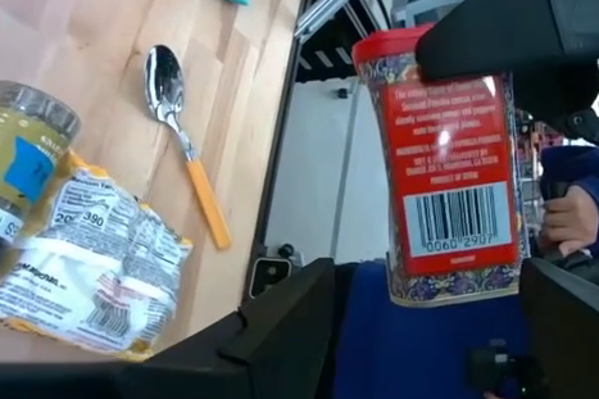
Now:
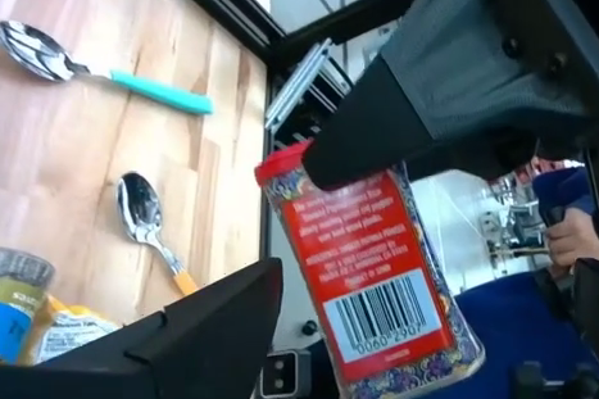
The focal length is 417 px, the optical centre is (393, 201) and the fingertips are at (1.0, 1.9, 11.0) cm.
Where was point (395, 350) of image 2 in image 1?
[462, 255]
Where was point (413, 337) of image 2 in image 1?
[482, 246]
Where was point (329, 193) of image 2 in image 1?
[432, 86]
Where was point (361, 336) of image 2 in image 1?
[433, 235]
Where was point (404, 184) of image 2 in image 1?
[509, 94]
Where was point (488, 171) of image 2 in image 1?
[549, 113]
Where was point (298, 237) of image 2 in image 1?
[391, 125]
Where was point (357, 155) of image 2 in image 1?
[479, 51]
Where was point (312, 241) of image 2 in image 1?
[406, 132]
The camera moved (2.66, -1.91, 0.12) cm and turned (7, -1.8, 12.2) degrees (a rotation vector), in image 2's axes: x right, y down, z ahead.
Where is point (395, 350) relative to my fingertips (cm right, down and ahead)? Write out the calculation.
Same point in image 1: (462, 255)
Lens distortion: small
Corrected for the turn = (462, 255) rotated by (-7, 1.8, -12.2) degrees = (493, 290)
Parallax in x = 493 − 395 = 98 px
Pixels from centre = 493 − 393 = 100 px
Depth = (focal length × move right − pixels from centre × move ahead) / parallax = (417 × 2.66 − 100 × 0.12) / 98 = (1109.22 − 12) / 98 = 1097.22 / 98 = 11.2 cm
Right of the camera = (x − centre x) × depth / focal length = (395 − 393) × 11.2 / 417 = 0.1 cm
Down from the camera = (y − centre y) × depth / focal length = (350 − 201) × 11.2 / 417 = 4.0 cm
Offset = (right, down, depth) − fingertips = (0.1, 4.0, 11.2) − (1.0, 1.9, 11.0) = (-0.9, 2.1, 0.2) cm
Would closing now pinch that exact spot? no
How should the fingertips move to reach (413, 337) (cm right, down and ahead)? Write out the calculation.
Same point in image 1: (482, 246)
Lens distortion: small
Corrected for the turn = (482, 246) rotated by (-7, 1.8, -12.2) degrees = (511, 277)
Parallax in x = 511 − 413 = 98 px
Pixels from centre = 511 − 393 = 118 px
Depth = (focal length × move right − pixels from centre × move ahead) / parallax = (417 × 2.66 − 118 × 0.12) / 98 = (1109.22 − 14.16) / 98 = 1095.06 / 98 = 11.2 cm
Right of the camera = (x − centre x) × depth / focal length = (413 − 393) × 11.2 / 417 = 0.5 cm
Down from the camera = (y − centre y) × depth / focal length = (337 − 201) × 11.2 / 417 = 3.7 cm
Offset = (right, down, depth) − fingertips = (0.5, 3.7, 11.2) − (1.0, 1.9, 11.0) = (-0.5, 1.8, 0.2) cm
Would closing now pinch that exact spot? maybe
